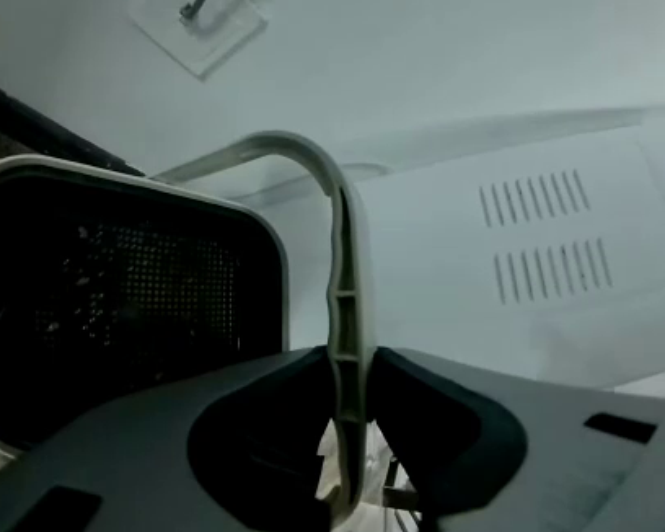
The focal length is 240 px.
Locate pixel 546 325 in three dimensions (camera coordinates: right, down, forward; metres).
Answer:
(0.197, 0.063, 0.181)

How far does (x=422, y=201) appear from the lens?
0.266 m

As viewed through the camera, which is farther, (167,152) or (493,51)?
(167,152)

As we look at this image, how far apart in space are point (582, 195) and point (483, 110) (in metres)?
0.140

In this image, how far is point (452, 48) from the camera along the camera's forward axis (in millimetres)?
135

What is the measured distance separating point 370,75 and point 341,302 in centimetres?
19.3

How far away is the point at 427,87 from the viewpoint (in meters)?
0.177

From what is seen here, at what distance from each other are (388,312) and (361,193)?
155mm

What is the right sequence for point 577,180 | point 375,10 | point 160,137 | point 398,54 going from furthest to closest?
point 160,137 → point 577,180 → point 398,54 → point 375,10

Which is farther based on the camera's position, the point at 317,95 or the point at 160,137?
the point at 160,137

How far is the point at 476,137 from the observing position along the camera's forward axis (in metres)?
0.228

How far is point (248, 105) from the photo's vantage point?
0.204 m

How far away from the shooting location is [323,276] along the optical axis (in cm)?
31.0

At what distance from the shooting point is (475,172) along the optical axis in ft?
0.781

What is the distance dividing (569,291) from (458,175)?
6.73 inches

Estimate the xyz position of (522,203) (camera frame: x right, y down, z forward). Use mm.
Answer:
(198, -61, 208)

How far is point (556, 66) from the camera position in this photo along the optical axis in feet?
0.401

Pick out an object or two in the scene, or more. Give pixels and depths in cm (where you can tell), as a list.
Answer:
- handle [344, 273]: 10.6 cm
- container [108, 304]
